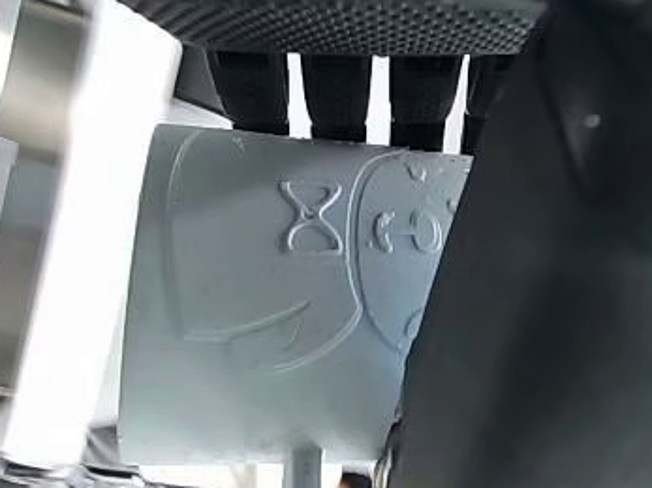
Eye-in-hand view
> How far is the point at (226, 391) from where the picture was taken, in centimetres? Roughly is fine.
10 centimetres
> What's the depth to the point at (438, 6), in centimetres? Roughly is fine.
6 centimetres
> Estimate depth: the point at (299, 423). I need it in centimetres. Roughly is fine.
10 centimetres
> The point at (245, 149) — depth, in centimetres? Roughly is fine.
11 centimetres
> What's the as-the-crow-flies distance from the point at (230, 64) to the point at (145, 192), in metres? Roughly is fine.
0.03 metres
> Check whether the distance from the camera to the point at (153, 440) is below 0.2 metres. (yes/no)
yes
